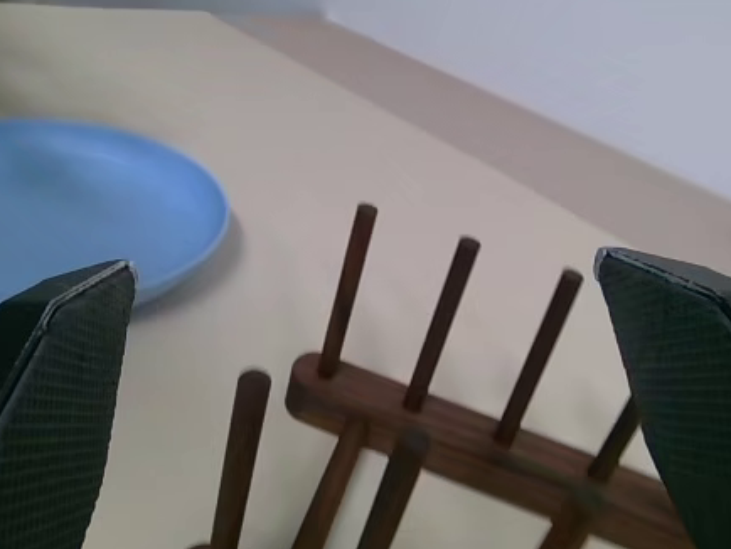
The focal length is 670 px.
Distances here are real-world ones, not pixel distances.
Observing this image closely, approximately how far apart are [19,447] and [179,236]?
0.992 feet

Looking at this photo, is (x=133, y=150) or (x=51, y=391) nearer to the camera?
(x=51, y=391)

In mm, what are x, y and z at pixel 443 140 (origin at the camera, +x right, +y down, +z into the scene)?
(69, -120, 590)

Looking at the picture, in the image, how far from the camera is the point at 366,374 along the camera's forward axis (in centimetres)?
26.3

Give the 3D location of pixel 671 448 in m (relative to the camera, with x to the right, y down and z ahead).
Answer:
(0.038, 0.022, 0.088)

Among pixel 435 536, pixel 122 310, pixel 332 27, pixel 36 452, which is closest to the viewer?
pixel 36 452

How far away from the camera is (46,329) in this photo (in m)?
0.070

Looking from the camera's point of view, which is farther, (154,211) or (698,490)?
(154,211)

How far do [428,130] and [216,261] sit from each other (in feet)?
1.042

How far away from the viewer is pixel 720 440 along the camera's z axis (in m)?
0.078

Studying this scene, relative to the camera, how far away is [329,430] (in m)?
0.250

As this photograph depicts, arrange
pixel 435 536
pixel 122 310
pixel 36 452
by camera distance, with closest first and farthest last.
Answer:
1. pixel 36 452
2. pixel 122 310
3. pixel 435 536

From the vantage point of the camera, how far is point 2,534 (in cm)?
6.0

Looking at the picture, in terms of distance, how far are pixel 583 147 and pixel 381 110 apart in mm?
209

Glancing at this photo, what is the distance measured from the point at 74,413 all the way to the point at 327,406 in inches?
7.04

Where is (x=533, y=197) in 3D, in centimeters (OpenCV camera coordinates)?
(12.9, -6.1, 52.3)

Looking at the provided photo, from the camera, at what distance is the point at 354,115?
1.956ft

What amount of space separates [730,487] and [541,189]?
48.7 cm

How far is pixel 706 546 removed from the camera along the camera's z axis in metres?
0.082

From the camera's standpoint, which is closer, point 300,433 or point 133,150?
point 300,433

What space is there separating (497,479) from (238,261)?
0.578 feet

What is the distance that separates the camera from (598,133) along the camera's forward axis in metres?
0.697

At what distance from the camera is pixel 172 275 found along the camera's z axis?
11.63 inches
